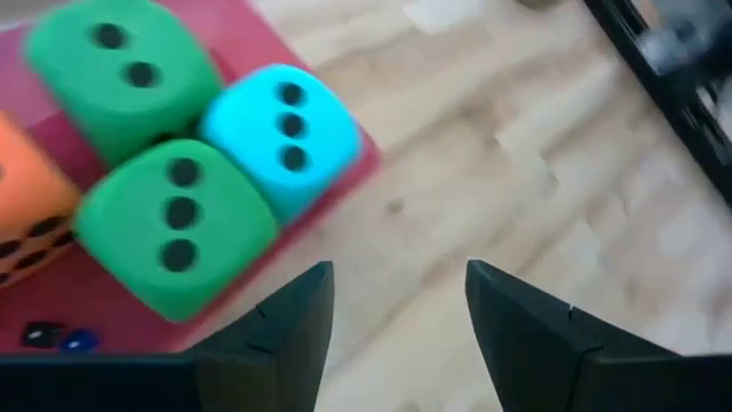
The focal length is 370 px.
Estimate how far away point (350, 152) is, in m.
0.236
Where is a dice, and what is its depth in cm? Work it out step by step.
Location: (278, 124)
Opposite edges: (237, 82), (330, 184)
Size in the image = √((330 - 237)² + (184 - 82)²) = 138 px
Physical size ≈ 8.2 cm
Depth = focal length · physical size / size in the image = 370 · 8.2 / 138 = 22.0 cm
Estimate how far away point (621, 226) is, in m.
0.441
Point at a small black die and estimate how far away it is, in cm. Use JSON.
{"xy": [41, 332], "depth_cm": 21.1}
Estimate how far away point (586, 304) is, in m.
0.384
